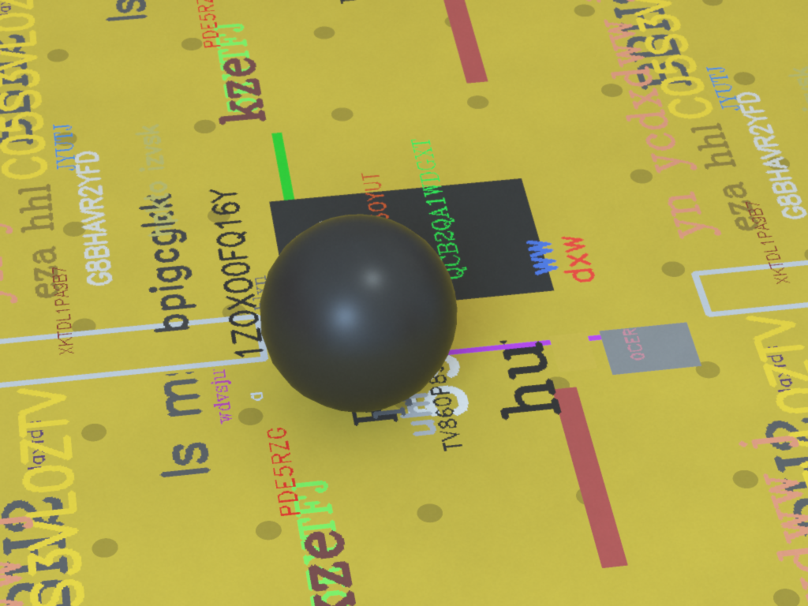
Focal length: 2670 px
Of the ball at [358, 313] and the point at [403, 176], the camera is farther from the point at [403, 176].
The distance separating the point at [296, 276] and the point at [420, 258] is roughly 3 centimetres.
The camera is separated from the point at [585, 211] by 64 centimetres.
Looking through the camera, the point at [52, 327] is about 61 centimetres away.
